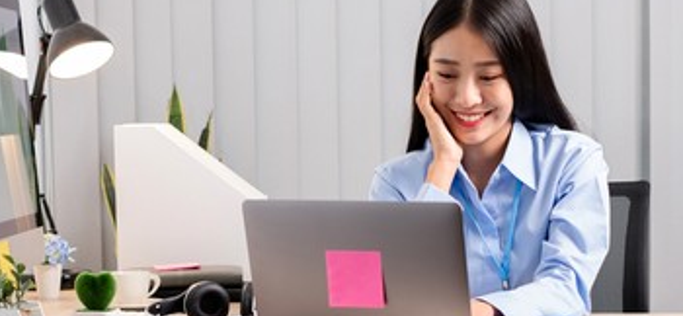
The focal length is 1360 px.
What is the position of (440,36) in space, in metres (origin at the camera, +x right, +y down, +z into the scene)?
(0.18, -0.22, 2.48)

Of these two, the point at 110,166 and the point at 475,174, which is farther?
the point at 110,166

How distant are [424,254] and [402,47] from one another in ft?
7.81

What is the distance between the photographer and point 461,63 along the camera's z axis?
2.45m

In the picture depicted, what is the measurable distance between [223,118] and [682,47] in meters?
1.43

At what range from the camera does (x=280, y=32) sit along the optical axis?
13.8 ft

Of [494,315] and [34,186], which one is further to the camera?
[34,186]

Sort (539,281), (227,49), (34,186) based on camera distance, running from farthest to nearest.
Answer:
(227,49)
(34,186)
(539,281)

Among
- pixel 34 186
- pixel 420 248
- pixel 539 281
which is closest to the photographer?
pixel 420 248

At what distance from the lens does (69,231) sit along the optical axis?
14.0ft

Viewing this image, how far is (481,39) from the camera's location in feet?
7.94

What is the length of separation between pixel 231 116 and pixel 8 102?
1605mm

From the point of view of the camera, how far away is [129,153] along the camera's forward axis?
298cm

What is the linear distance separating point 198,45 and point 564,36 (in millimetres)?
1134

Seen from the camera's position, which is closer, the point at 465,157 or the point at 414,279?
the point at 414,279

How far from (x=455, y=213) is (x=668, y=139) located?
2.46 metres

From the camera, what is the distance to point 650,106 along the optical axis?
4.15m

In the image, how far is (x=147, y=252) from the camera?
2980mm

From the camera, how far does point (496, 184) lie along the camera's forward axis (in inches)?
100

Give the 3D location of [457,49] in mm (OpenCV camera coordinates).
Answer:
(209, -195, 2445)

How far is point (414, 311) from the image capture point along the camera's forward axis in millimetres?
1919

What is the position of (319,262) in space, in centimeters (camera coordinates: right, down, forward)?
(-3, 15, 194)

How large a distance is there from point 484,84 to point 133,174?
91 cm
